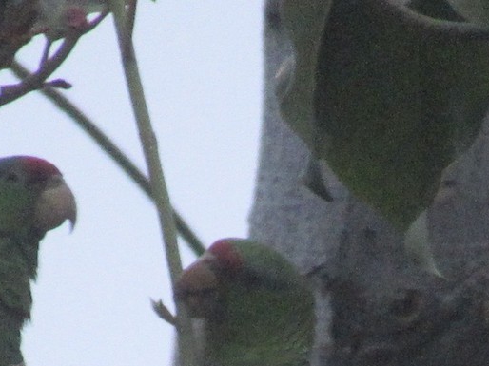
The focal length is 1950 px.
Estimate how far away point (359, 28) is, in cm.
60.5
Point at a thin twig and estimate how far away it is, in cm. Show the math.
Position in the image: (110, 152)
Edge pixels: (14, 61), (204, 247)
Size in pixels = sqrt((204 - 14)^2 + (247 - 61)^2) = 266 px
Real size: about 14.4 cm
Distance from the camera = focal length * real size / size in pixels = 1950 * 14.4 / 266 = 105.6 cm
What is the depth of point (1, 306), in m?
1.175
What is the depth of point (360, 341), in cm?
100.2
